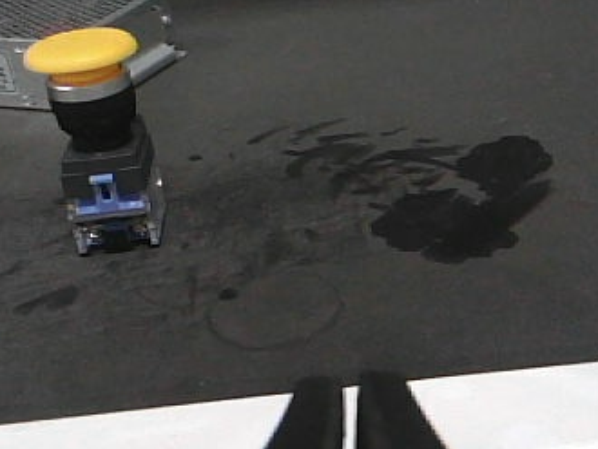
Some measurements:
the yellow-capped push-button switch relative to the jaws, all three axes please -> 8.6 centimeters left, 1.2 centimeters up and 20.2 centimeters forward
